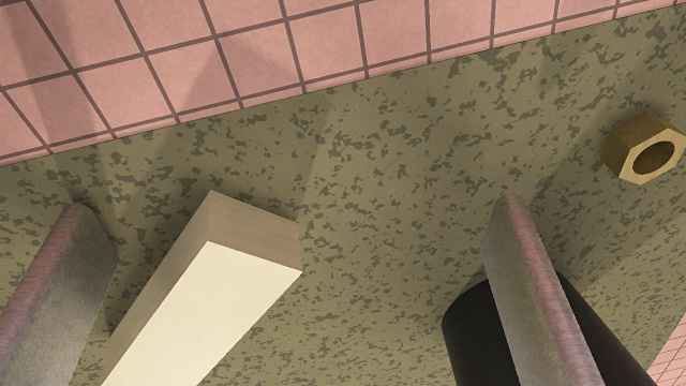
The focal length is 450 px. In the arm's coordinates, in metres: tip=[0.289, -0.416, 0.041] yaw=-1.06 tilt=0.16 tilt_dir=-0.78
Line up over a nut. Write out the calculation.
Nut: at (638, 138)
Where the gripper would land: (294, 202)
Gap right in the image: about 0.087 m
Gap up in the image: about 0.013 m
Image right, in the arm's axes = (cos(yaw), sin(yaw)) = (cos(-1.06), sin(-1.06)) = (0.489, -0.872)
Image up, in the arm's axes = (-sin(yaw), cos(yaw)) = (0.872, 0.489)
Move = gap right * image right + gap up * image up = 0.087 * (0.489, -0.872) + 0.013 * (0.872, 0.489) = (0.054, -0.070) m
Target = tip + move = (0.289, -0.416) + (0.054, -0.070) = (0.343, -0.486) m
Distance to move = sqrt(0.054^2 + (-0.070)^2) = 0.088 m
Lined up already (within 0.02 m)? 0.088 >= 0.02, so no
